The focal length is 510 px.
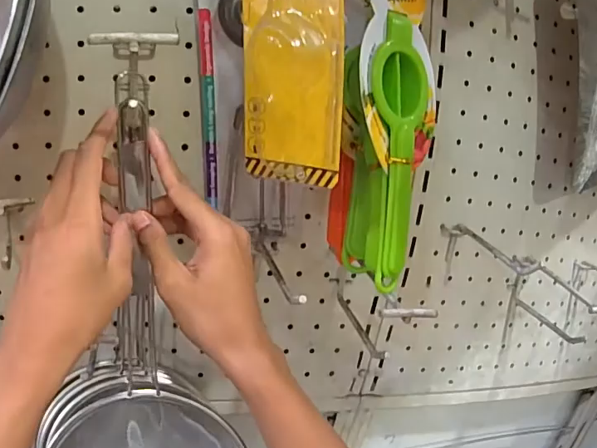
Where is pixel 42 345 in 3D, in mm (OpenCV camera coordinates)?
(-137, 66, 246)

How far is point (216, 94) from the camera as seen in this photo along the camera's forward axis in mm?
412

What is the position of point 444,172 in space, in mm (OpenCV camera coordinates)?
(155, -53, 517)

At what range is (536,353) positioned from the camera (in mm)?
649

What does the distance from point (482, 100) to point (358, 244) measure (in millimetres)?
234

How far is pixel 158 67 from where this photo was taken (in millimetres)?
408

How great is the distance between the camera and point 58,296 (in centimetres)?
25.7

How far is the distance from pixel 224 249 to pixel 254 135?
78mm

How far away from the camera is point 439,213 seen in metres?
0.533

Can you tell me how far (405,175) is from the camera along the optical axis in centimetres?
35.7

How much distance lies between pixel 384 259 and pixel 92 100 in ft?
0.881

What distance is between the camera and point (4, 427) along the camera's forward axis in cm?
22.7

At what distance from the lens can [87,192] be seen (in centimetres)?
27.8

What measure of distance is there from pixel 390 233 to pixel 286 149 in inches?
3.74

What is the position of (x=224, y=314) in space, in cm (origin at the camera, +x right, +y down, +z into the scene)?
(-4.7, 5.8, 32.4)

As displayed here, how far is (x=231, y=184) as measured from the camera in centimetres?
44.9
